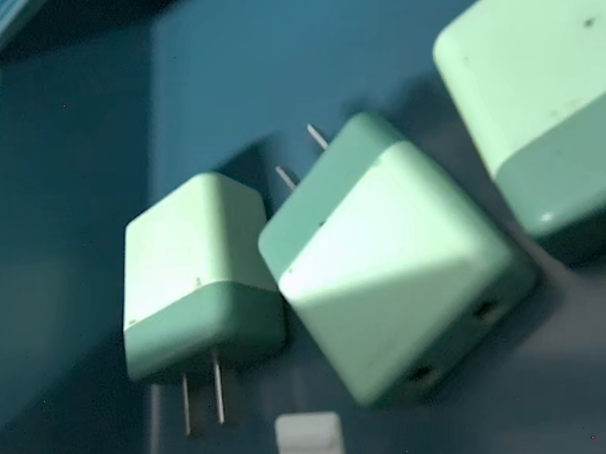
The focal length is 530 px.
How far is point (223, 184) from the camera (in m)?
0.134
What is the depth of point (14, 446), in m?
0.132
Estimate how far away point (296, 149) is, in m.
0.141
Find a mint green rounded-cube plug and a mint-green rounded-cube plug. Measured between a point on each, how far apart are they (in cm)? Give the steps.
Mint green rounded-cube plug: pixel (399, 273), depth ≈ 9.7 cm
Mint-green rounded-cube plug: pixel (202, 303), depth ≈ 12.4 cm
Difference in the image plane ≈ 4.4 cm
Depth difference = 12.4 − 9.7 = 2.7 cm
Straight-line distance = √(difference in the image plane² + depth difference²) = √(4.4² + 2.7²) = 5.2 cm
